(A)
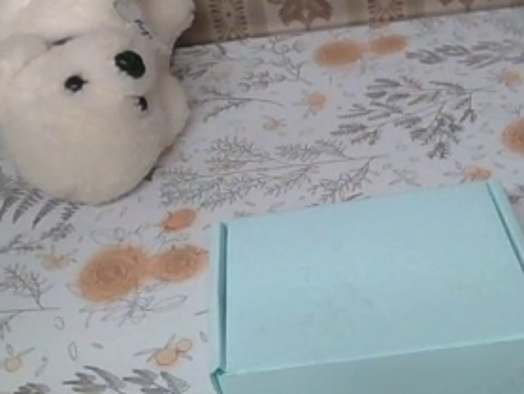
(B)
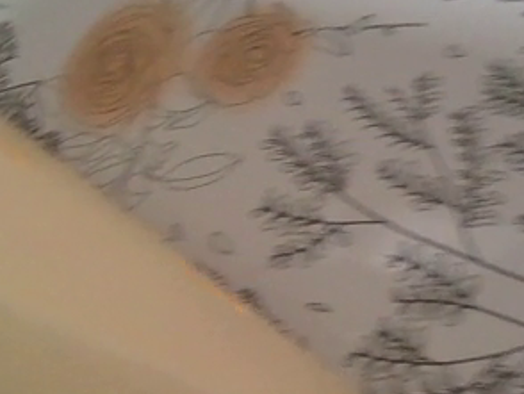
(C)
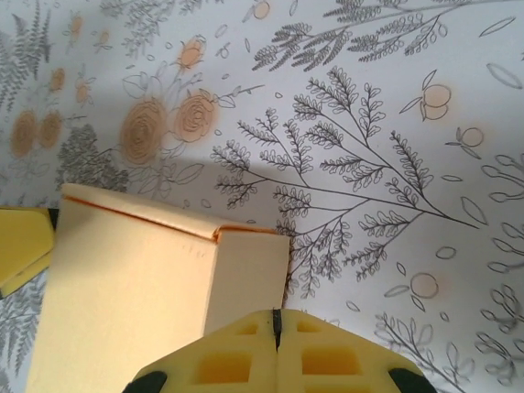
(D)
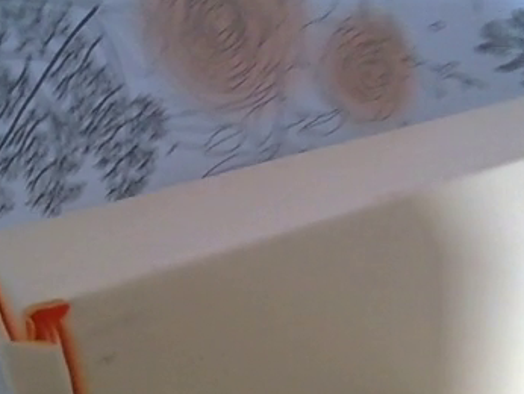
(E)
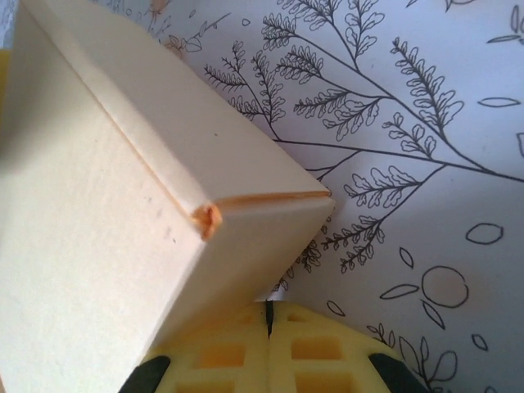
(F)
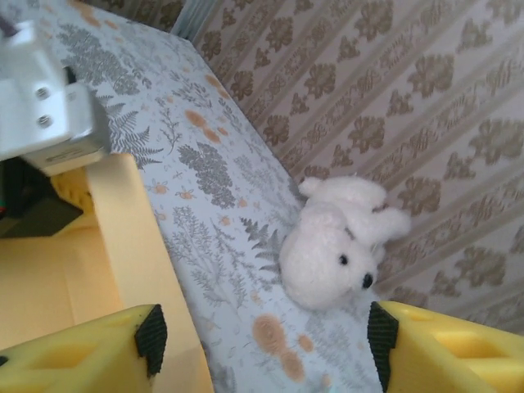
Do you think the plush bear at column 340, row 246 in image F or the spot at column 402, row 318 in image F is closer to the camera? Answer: The spot at column 402, row 318 in image F.
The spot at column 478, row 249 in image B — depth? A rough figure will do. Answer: 12 cm.
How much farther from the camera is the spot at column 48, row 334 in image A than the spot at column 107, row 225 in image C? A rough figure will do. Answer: 27 cm.
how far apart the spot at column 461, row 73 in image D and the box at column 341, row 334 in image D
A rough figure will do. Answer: 12 cm.
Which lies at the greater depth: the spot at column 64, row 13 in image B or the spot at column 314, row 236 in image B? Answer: The spot at column 64, row 13 in image B.
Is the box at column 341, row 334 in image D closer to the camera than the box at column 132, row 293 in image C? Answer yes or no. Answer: Yes.
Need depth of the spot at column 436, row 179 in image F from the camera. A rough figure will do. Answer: 52 cm.
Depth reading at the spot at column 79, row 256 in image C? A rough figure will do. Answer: 16 cm.
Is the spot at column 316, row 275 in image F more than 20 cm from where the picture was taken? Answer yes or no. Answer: Yes.
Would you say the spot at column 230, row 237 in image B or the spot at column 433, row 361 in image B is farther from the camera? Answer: The spot at column 230, row 237 in image B.
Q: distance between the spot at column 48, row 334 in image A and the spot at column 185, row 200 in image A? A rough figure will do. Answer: 13 cm.
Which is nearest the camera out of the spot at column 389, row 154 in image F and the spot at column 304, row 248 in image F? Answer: The spot at column 304, row 248 in image F.
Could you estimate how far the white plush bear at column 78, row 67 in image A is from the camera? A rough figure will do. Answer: 47 cm.
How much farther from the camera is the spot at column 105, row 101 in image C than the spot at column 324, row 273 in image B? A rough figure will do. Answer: 10 cm.
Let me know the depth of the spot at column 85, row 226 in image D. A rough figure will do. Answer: 10 cm.
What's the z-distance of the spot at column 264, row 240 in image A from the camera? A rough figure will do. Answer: 40 cm.
